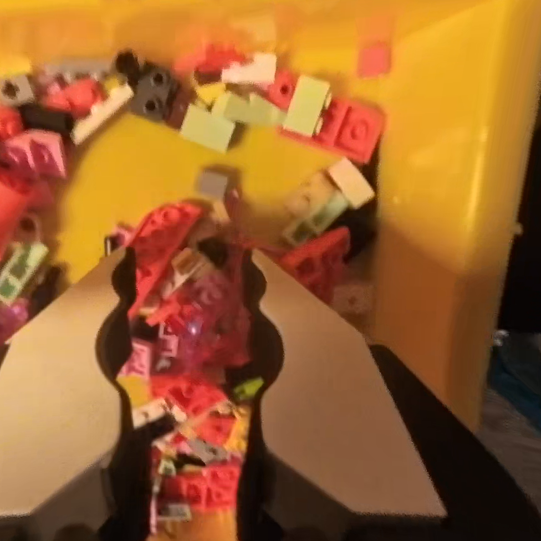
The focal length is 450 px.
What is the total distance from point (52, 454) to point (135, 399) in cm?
11.3

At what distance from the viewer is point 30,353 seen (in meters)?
0.083

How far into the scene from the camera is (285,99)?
0.492 ft

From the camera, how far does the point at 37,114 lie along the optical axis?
0.130m

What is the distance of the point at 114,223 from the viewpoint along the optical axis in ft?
0.507

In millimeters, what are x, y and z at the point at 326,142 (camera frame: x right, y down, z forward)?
(17, -43, 160)

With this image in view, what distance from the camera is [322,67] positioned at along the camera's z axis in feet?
0.521

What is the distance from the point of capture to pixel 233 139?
0.515 ft

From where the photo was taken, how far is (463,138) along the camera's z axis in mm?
133

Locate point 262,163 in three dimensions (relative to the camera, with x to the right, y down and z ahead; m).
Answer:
(-0.005, -0.037, 0.162)

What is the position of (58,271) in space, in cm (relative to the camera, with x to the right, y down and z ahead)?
(-7.6, 0.0, 14.9)

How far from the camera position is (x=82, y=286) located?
10.6 cm

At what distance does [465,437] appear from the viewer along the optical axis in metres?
0.080
